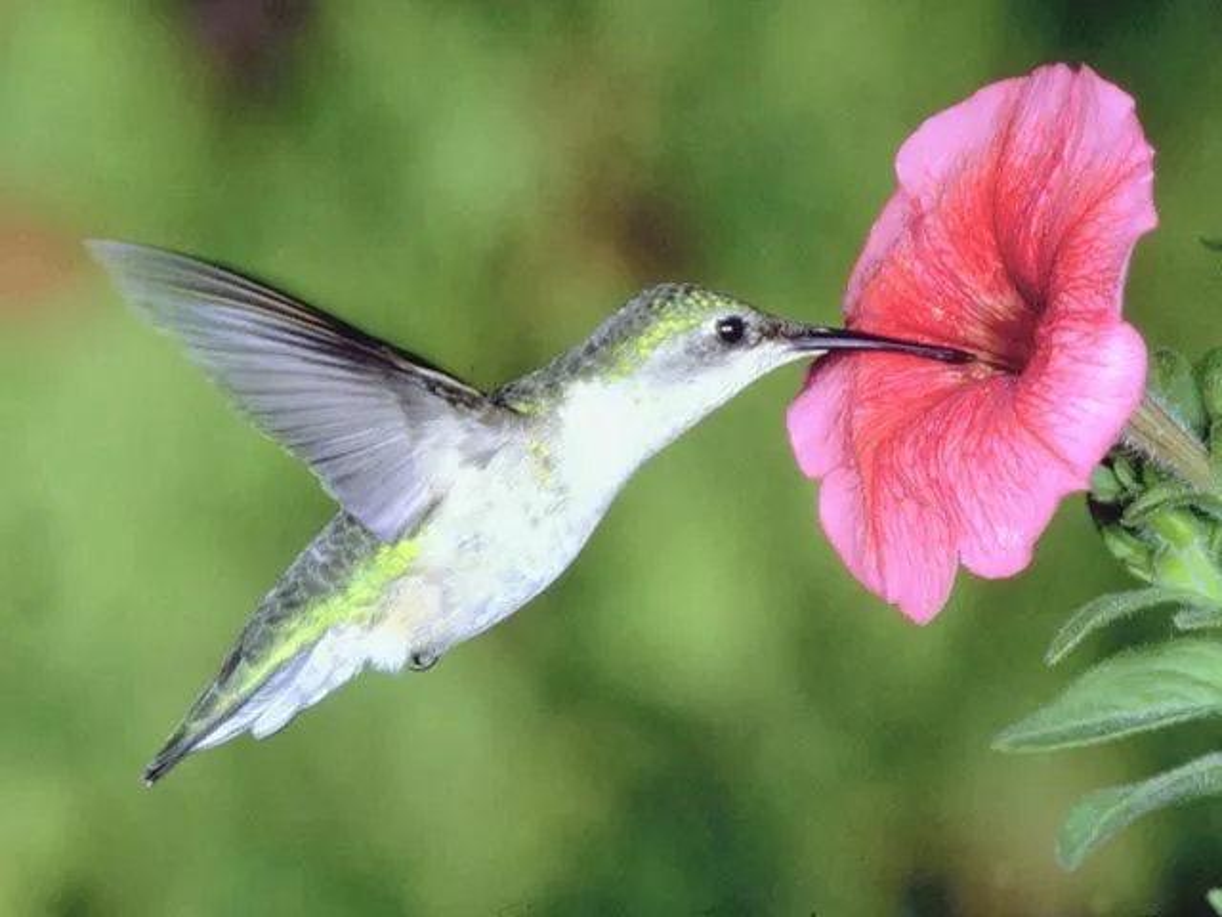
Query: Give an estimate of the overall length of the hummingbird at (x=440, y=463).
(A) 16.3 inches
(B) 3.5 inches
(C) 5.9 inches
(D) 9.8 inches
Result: B
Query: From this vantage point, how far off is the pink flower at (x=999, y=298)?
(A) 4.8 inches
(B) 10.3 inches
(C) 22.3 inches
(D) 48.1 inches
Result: B
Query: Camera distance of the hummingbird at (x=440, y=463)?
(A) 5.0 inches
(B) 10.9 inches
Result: B
